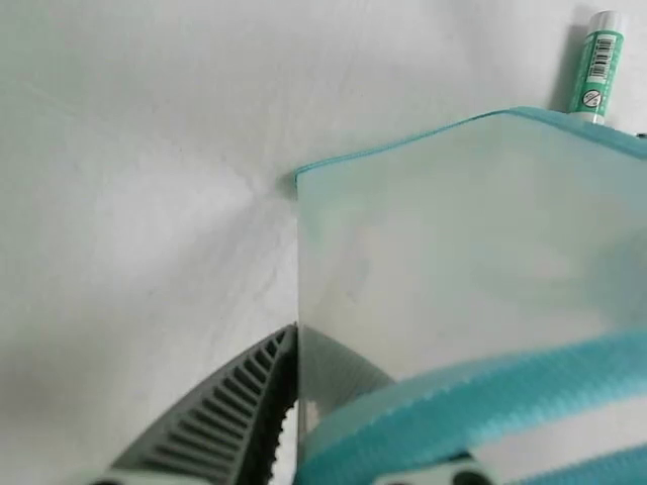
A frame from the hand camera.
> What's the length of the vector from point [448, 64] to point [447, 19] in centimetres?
2.7
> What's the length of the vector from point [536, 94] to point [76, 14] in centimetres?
27.7
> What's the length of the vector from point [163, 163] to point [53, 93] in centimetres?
7.5
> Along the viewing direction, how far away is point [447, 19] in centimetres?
27.7
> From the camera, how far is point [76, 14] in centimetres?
26.7
